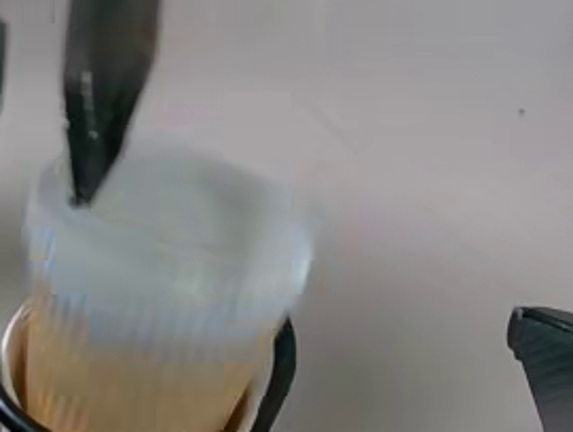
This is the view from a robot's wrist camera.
shallower of point (79, 217) and point (565, 409) = Point (565, 409)
camera range to point (91, 149) = 17cm
point (565, 409) / point (121, 394) distance = 12cm
point (100, 346) distance from lens = 18cm
d(point (91, 149), point (284, 284)) = 5cm
viewer distance to point (284, 284) = 18cm
camera range to point (121, 394) = 19cm
point (68, 386) distance to camera = 19cm
